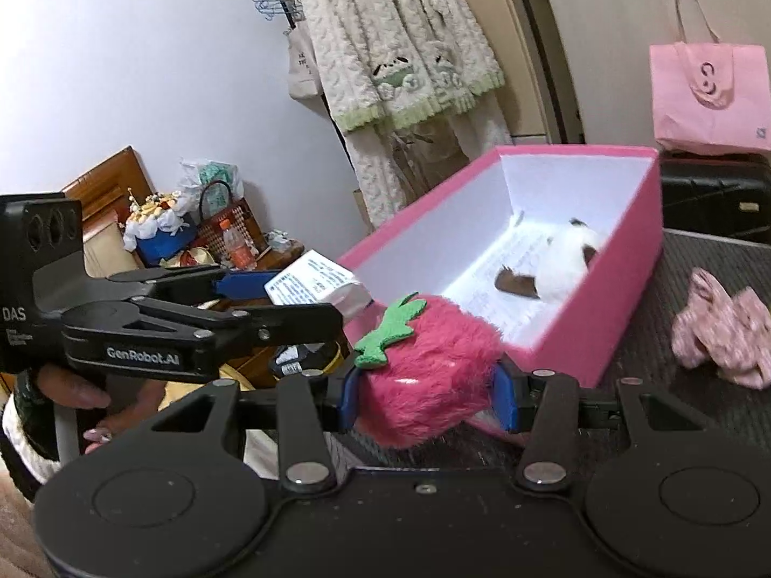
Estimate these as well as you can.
**What's the depth of the fuzzy strawberry plush located at (x=424, y=356) in this frame in cm?**
12.2 centimeters

**Roughly how far is the hanging fleece robe located at (x=392, y=33) from the fuzzy strawberry plush located at (x=424, y=356) in the actual scene in cm?**
105.8 centimeters

**Looking at this photo, what's the depth of the pink patterned cloth located at (x=727, y=329) in cm?**
21.1 centimeters

